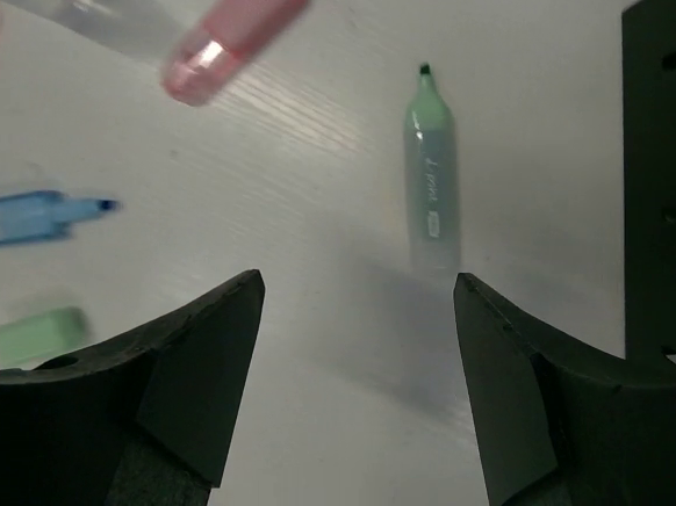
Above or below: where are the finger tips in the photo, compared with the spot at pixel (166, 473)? above
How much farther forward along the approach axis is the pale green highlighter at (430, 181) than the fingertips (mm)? 81 mm
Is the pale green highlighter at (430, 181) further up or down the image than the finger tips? up
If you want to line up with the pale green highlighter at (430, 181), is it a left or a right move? right
